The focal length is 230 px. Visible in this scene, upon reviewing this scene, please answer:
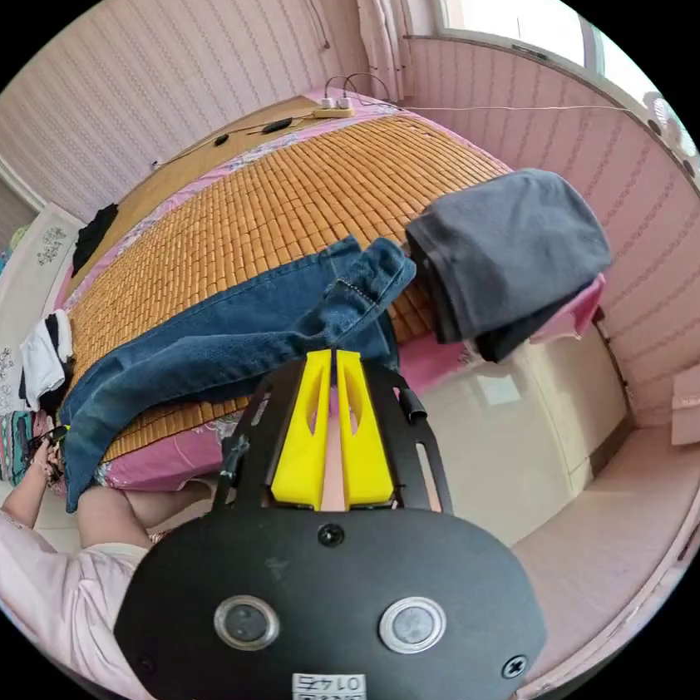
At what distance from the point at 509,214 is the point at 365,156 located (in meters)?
0.482

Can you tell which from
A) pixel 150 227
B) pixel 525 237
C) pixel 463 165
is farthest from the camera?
pixel 150 227

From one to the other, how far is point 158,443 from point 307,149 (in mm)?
916

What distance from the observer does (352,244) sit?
0.379 metres

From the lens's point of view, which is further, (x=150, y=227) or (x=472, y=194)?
(x=150, y=227)

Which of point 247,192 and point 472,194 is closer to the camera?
point 472,194

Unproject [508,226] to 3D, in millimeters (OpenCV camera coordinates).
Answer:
(203, -155, 235)

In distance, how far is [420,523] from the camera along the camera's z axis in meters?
0.046

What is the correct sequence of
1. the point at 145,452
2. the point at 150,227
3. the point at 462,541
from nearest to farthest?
the point at 462,541 → the point at 145,452 → the point at 150,227

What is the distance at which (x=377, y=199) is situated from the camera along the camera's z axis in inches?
17.40

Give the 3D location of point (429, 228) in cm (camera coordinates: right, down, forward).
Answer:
(11.0, -16.4, 28.3)

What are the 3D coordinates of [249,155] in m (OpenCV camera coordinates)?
(-0.377, -0.770, 0.672)

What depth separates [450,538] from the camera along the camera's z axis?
0.042 metres

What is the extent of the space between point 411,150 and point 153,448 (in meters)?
0.963

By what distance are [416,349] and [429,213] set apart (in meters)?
0.199

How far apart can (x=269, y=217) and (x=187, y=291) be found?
0.852ft

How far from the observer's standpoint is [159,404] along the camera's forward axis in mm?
357

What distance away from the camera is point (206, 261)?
471mm

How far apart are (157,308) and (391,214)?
590 mm

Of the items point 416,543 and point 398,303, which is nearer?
point 416,543

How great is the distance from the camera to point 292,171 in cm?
54.7

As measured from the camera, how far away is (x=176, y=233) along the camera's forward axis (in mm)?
559

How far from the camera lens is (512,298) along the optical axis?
22.6 centimetres
